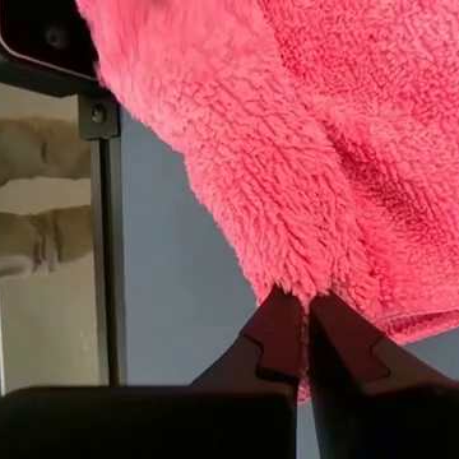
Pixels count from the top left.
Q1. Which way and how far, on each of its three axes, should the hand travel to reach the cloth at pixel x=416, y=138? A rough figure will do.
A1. The move is 4cm right, 4cm up and 3cm forward.

